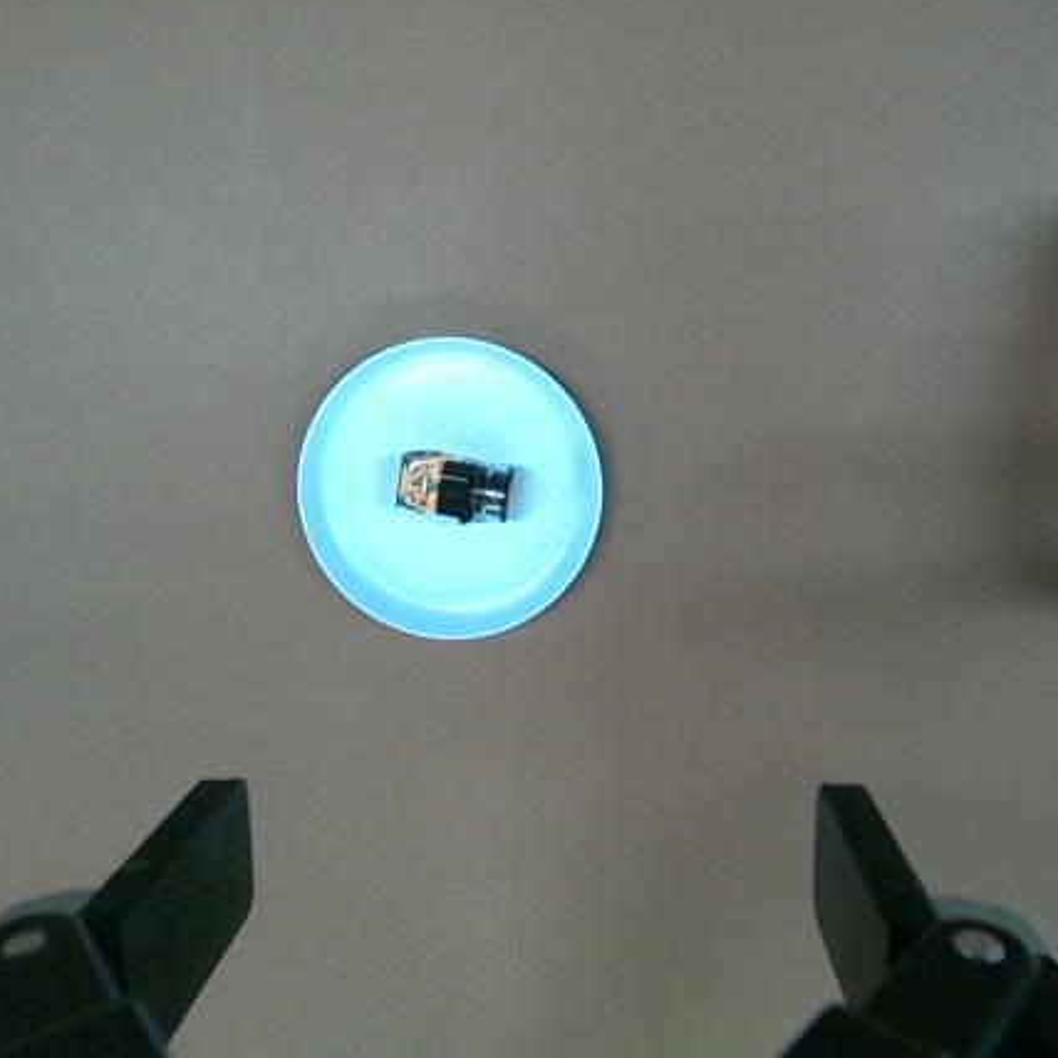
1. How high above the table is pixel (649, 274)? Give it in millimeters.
~0 mm.
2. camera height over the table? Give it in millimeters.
~597 mm.
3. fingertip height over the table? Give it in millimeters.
~442 mm.
